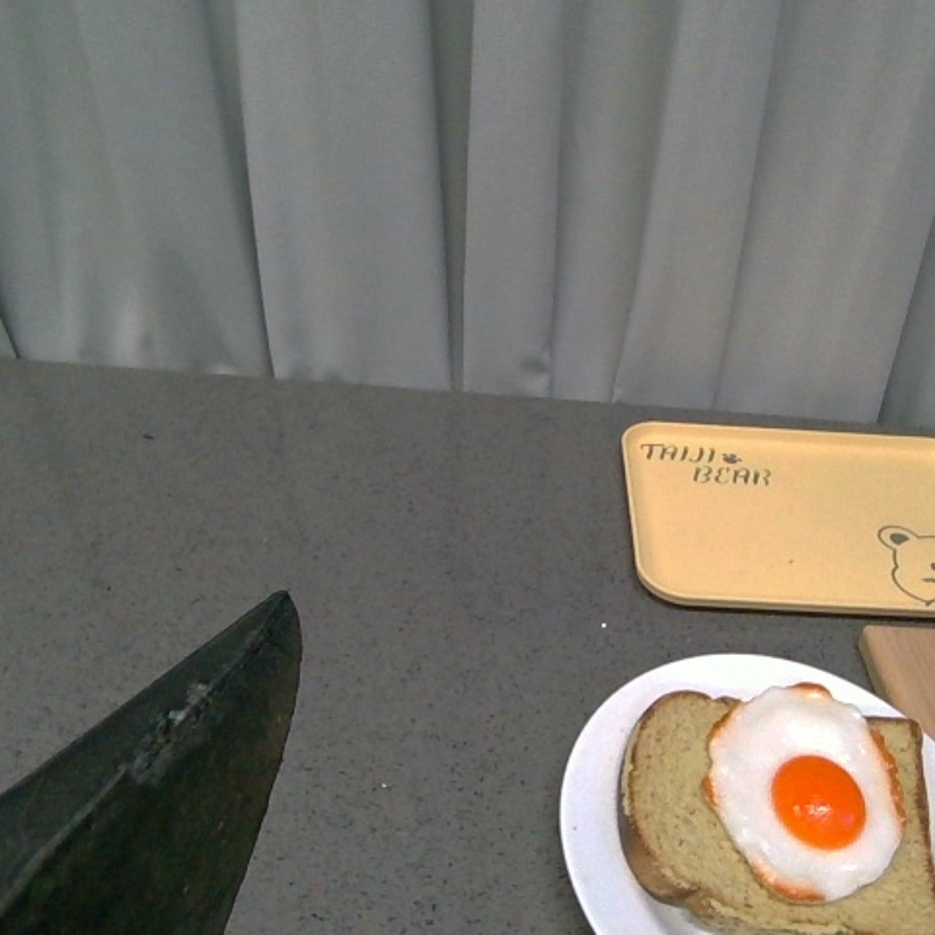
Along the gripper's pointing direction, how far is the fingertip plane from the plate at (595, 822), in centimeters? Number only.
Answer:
14.7
